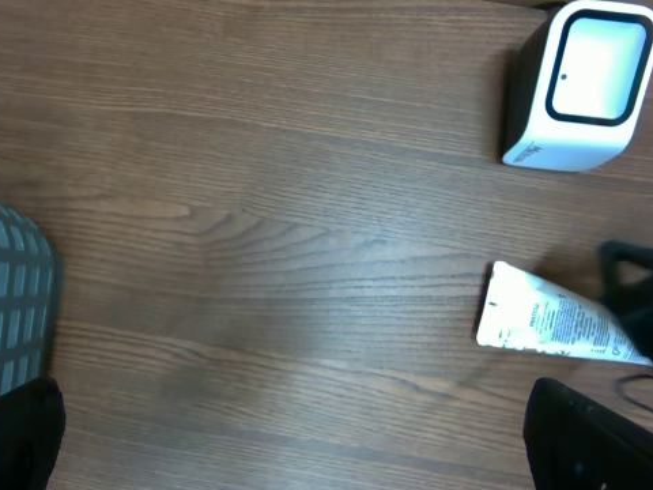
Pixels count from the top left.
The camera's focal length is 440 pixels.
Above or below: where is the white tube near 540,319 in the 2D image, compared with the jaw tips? Above
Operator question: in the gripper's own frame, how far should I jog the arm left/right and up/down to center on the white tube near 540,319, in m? Right 0.235 m / down 0.168 m
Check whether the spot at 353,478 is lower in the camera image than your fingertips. Yes
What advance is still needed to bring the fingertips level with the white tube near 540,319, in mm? 268 mm
